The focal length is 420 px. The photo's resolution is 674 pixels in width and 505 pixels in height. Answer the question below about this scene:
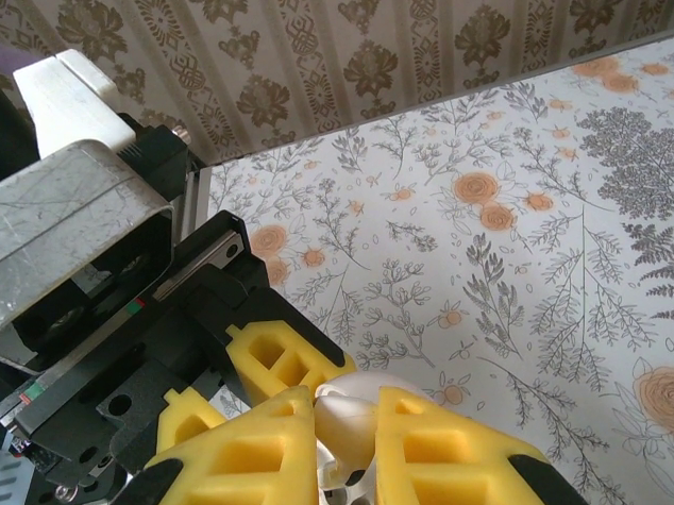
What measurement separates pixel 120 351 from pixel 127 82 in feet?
1.526

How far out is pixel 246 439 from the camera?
0.071 meters

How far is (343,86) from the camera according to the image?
53.2 cm

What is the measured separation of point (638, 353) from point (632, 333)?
0.014m

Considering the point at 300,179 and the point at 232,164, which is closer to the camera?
the point at 300,179

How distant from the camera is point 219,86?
1.666ft

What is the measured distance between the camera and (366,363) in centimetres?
30.6

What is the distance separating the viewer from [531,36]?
51.7cm

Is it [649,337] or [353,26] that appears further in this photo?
[353,26]

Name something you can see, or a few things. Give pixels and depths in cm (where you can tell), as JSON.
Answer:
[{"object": "case lid", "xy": [394, 383]}, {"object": "earbud", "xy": [352, 423], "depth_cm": 9.4}]

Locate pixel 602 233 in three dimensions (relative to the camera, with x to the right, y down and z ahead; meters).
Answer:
(0.210, -0.015, 0.324)

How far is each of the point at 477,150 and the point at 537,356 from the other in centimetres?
21.8

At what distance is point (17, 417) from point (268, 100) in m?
0.481

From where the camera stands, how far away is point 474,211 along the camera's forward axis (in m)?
0.368

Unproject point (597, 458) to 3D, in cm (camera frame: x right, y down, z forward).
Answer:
(15.1, 12.0, 23.7)

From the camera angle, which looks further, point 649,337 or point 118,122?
point 649,337

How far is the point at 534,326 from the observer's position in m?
0.292

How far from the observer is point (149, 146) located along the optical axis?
101 mm
